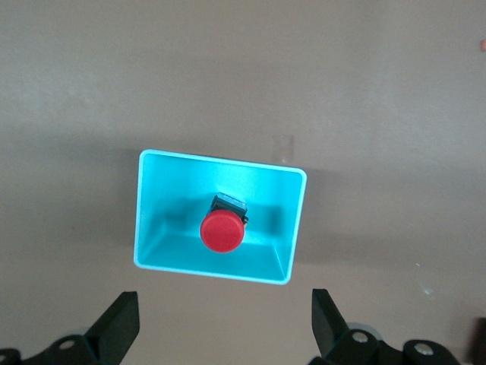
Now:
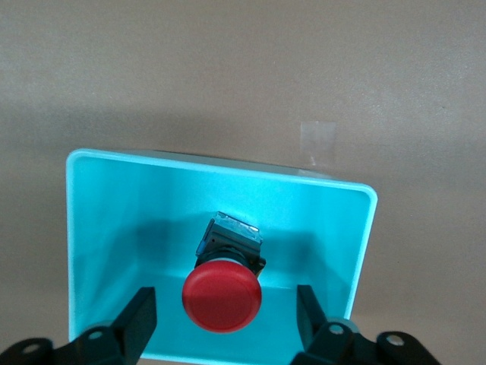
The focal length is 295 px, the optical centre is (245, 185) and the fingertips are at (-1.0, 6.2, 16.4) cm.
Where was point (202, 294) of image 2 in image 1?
[211, 228]
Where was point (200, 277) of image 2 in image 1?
[210, 219]
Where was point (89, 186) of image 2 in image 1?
[148, 171]
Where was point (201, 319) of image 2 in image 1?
[210, 243]
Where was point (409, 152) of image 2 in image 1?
[341, 154]
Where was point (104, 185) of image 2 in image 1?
[154, 171]
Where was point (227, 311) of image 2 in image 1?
[225, 239]
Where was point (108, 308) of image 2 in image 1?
[151, 250]
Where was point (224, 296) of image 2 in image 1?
[223, 230]
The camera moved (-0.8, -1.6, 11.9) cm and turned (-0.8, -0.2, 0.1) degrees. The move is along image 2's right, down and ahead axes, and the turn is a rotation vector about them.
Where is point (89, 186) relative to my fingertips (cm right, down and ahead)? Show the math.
Same point in image 1: (148, 171)
Lens distortion: small
Without the rotation = (148, 171) rotated by (0.8, 0.2, -0.1) degrees = (149, 167)
Shift in x = 149 - 89 = 60 px
Pixels from centre = 149 - 245 = -96 px
Depth = (focal length × move right - pixels from centre × move ahead) / shift = (295 × (-0.8) - (-96) × 11.9) / 60 = (-236 - (-1142.4)) / 60 = 906.4 / 60 = 15.1 cm
Right of the camera = (x - centre x) × depth / focal length = (89 - 245) × 15.1 / 295 = -8.0 cm
Down from the camera = (y - centre y) × depth / focal length = (186 - 185) × 15.1 / 295 = 0.1 cm
Offset = (right, down, depth) - fingertips = (-8.0, 0.1, 15.1) - (-1.0, 6.2, 16.4) = (-7.0, -6.1, -1.3) cm
Between the fingers? no
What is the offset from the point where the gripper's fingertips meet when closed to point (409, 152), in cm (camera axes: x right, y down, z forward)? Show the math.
Same point in image 1: (341, 154)
Lens distortion: small
Without the rotation = (341, 154) rotated by (0.8, 0.2, -0.1) degrees = (342, 150)
Shift in x = 342 - 409 = -67 px
Pixels from centre = 342 - 245 = 97 px
Depth = (focal length × move right - pixels from centre × move ahead) / shift = (295 × (-0.8) - 97 × 11.9) / (-67) = (-236 - 1154.3) / (-67) = -1390.3 / (-67) = 20.8 cm
Right of the camera = (x - centre x) × depth / focal length = (409 - 245) × 20.8 / 295 = 11.6 cm
Down from the camera = (y - centre y) × depth / focal length = (152 - 185) × 20.8 / 295 = -2.3 cm
Offset = (right, down, depth) - fingertips = (11.6, -2.3, 20.8) - (-1.0, 6.2, 16.4) = (12.6, -8.5, 4.4) cm
Between the fingers? no
